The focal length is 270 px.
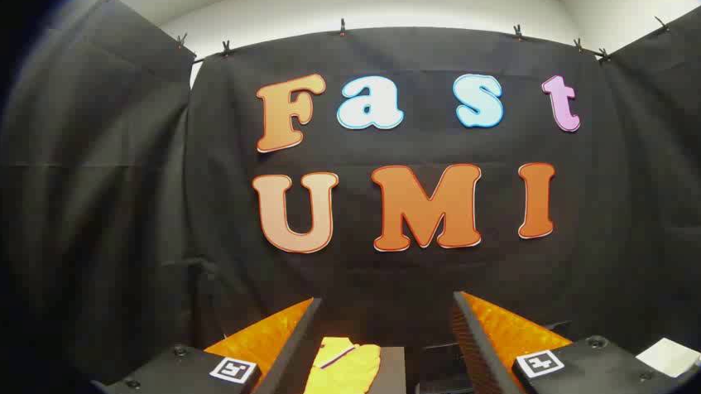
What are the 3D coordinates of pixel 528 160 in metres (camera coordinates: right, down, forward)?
(0.663, -0.152, 0.832)

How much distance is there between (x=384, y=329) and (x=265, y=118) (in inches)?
39.73

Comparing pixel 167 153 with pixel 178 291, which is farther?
pixel 167 153

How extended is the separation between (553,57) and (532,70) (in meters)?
0.223

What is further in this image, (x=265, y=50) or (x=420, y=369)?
(x=265, y=50)

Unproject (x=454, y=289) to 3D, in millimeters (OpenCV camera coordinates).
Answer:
(364, 389, 857)

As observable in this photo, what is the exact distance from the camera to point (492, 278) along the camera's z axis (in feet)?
2.761

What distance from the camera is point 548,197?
818mm

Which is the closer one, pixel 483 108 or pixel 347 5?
pixel 483 108

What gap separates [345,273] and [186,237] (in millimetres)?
595

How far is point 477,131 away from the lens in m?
0.861

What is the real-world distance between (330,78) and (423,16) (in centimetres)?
61.7

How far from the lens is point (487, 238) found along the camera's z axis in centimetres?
84.5

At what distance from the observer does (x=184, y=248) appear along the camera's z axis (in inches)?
31.15

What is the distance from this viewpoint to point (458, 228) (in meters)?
0.853

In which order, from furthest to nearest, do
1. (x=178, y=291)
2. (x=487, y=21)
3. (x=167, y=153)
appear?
(x=487, y=21)
(x=167, y=153)
(x=178, y=291)

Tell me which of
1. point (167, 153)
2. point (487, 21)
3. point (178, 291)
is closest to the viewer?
point (178, 291)

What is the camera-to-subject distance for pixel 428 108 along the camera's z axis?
2.917 feet

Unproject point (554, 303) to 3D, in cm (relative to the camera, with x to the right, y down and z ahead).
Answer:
(84.7, 54.9, 80.2)

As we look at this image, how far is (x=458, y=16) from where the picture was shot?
934 millimetres

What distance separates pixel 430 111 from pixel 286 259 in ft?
2.639

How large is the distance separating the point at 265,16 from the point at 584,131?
1.707m

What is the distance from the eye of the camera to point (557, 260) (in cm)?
80.8
